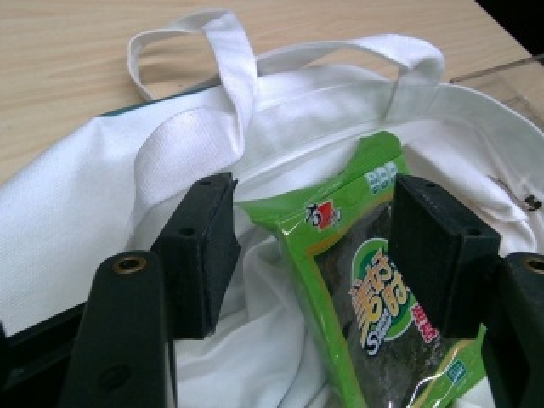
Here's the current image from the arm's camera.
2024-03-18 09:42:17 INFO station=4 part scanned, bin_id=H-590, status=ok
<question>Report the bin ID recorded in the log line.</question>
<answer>H-590</answer>
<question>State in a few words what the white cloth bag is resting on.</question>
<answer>A light wood-look surface</answer>
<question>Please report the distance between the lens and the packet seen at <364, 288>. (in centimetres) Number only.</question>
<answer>17.4</answer>
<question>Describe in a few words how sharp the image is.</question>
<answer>Slightly soft, low resolution</answer>
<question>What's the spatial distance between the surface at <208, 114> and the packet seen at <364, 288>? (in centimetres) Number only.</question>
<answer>10.6</answer>
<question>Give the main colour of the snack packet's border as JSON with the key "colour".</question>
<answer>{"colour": "green"}</answer>
